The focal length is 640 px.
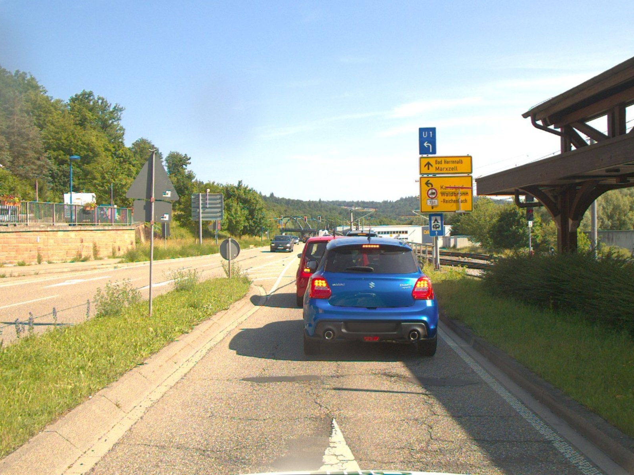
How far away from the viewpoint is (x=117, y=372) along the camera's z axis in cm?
631

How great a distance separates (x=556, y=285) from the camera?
11129mm

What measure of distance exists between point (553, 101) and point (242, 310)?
8152 mm

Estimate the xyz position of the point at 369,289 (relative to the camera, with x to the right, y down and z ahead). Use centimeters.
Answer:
(65, 61, 785)

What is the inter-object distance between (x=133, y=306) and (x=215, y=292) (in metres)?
3.05

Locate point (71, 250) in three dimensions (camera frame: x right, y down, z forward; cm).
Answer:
(-1170, 59, 3075)

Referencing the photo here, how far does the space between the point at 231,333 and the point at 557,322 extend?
510 centimetres

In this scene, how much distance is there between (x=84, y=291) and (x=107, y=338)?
31.6 ft

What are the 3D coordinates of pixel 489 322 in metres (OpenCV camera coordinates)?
(2.65, 1.24, 9.79)

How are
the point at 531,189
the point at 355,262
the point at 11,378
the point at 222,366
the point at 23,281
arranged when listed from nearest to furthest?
the point at 11,378
the point at 222,366
the point at 355,262
the point at 531,189
the point at 23,281

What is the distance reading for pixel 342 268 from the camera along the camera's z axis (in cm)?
805

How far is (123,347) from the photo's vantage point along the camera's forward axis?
24.3ft

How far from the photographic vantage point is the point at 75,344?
7.65 meters

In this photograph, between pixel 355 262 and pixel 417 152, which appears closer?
pixel 355 262

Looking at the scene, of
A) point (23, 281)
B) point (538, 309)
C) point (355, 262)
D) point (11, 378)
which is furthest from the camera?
point (23, 281)

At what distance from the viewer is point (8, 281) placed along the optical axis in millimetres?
20125

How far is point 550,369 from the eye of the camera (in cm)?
651

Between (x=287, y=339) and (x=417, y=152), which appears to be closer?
(x=287, y=339)

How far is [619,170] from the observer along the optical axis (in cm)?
1168

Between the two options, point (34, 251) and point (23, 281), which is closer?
point (23, 281)

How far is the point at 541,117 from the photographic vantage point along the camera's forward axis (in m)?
15.5

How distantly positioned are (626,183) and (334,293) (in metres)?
10.1

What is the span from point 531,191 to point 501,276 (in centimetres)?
292
